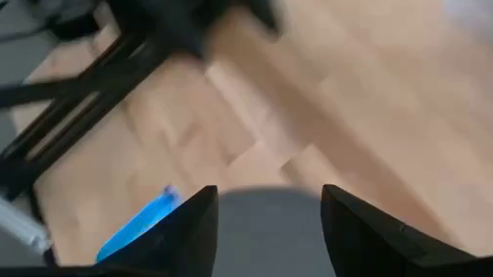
Question: Tell me the along-axis distance from the gripper's tips to the blue bar @ column 138, row 222. (in m) Answer in JSON.
Answer: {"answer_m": 0.22}

Question: Estimate the sideways and vertical offset of the blue bar @ column 138, row 222 from the gripper's line of sight. (in m) Answer in JSON. Positive means right and down.
Answer: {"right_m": -0.13, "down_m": 0.17}

